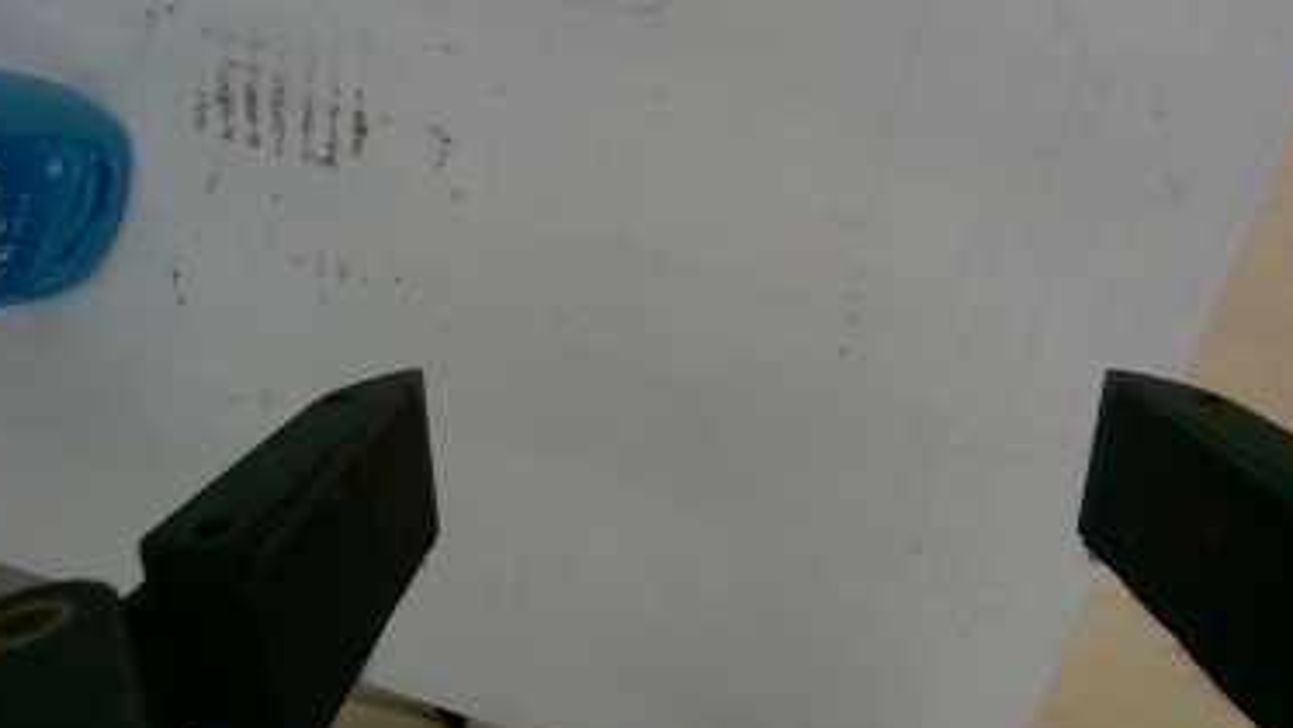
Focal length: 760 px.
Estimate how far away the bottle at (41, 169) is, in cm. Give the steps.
Actual size ≈ 8.3 cm
Edge pixels: (41, 81), (41, 299)
Apparent size = 299 − 81 = 218 px
Distance from the camera = focal length × actual size / apparent size = 760 × 8.3 / 218 = 28.9 cm
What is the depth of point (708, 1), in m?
0.256
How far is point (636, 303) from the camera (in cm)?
28.4
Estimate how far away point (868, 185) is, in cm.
26.2
